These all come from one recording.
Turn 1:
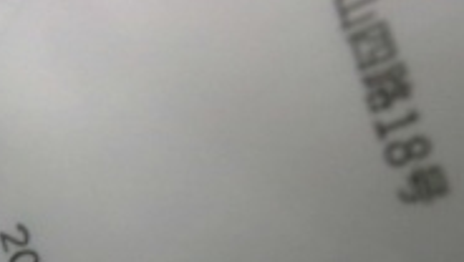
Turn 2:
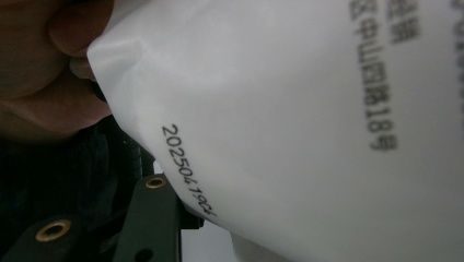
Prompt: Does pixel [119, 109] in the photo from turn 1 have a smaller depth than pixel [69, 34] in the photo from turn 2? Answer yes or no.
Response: yes

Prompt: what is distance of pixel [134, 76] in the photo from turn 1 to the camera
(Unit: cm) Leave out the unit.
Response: 5.6

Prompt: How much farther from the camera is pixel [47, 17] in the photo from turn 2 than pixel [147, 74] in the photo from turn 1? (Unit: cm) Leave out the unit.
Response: 3.5

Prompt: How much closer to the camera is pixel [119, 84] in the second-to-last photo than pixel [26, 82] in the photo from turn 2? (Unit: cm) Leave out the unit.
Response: 4.8

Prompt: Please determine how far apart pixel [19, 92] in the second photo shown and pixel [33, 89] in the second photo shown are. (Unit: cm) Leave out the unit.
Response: 0.5

